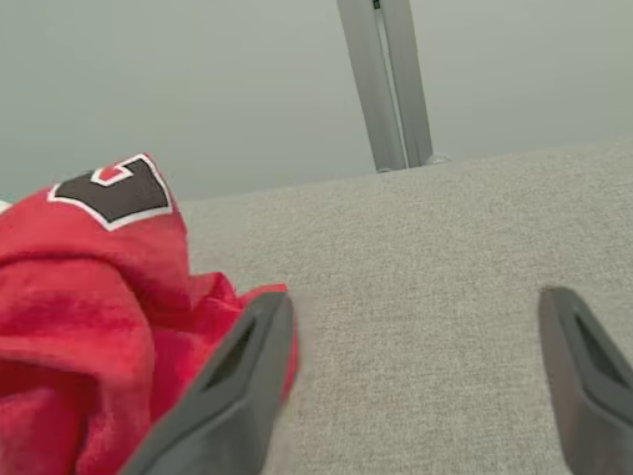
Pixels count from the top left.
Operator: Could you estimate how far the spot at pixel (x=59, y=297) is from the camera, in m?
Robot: 0.204m
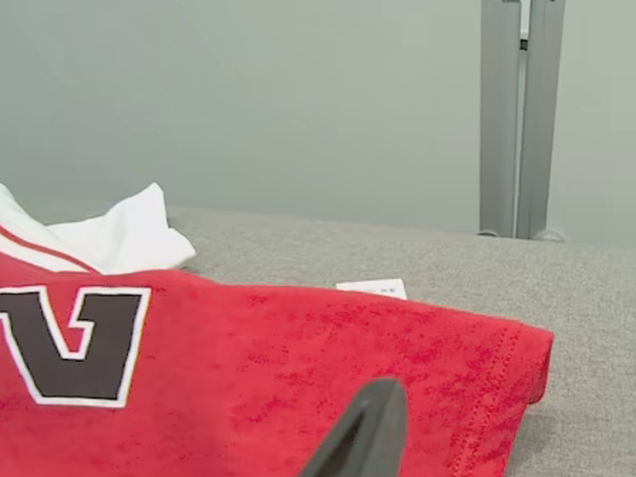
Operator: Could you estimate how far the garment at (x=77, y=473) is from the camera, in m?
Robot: 0.246m
